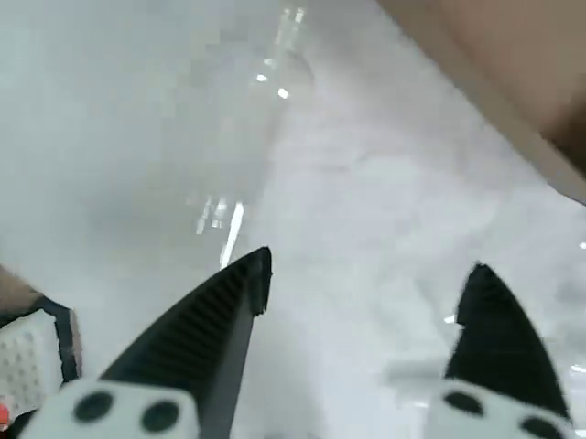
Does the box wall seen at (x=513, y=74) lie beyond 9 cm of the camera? yes
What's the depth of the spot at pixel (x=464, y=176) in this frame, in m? about 0.201 m
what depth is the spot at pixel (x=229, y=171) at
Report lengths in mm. about 203 mm
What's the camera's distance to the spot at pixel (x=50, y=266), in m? about 0.226 m
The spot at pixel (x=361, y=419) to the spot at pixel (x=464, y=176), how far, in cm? about 15.9 cm
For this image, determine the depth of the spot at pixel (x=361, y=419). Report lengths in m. about 0.254 m
